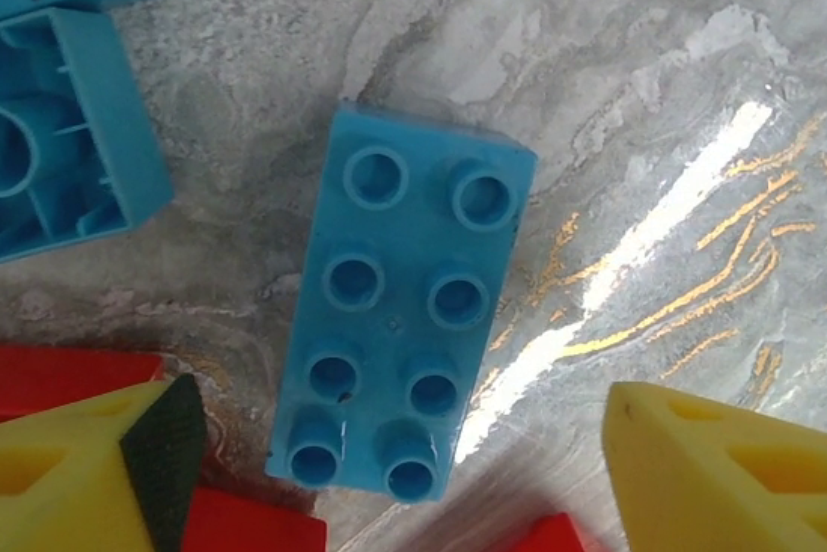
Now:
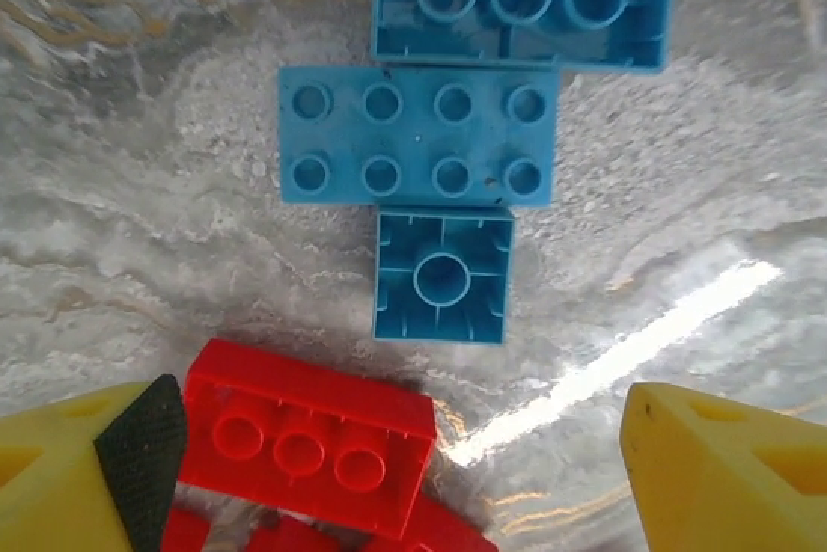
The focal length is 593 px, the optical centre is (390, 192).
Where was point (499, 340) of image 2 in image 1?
[124, 223]
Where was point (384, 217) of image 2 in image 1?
out of view
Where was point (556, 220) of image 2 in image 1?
[224, 26]
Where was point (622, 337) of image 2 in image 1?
hidden
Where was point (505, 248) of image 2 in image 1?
[63, 66]
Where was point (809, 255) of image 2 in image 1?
out of view
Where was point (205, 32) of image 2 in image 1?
out of view
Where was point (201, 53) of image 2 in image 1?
out of view
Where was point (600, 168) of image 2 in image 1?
out of view
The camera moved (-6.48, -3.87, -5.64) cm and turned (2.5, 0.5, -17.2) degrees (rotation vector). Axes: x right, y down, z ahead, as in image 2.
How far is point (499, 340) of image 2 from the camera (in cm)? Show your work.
In image 1: (124, 223)
Lens distortion: small
With the camera's turn undone = (124, 223) rotated by (-2.5, -0.5, 17.2) degrees = (117, 168)
Disparity in x = 117 - 499 = -382 px
Pixels from centre = 117 - 390 = -273 px
Depth = (focal length * move right - pixels from centre * move ahead) / disparity = (593 * (-6.48) - (-273) * (-5.64)) / (-382) = (-3842.64 - 1539.72) / (-382) = -5382.36 / (-382) = 14.1 cm
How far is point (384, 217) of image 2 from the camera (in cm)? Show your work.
In image 1: out of view, so can't triangulate
Depth ≈ 13.9 cm
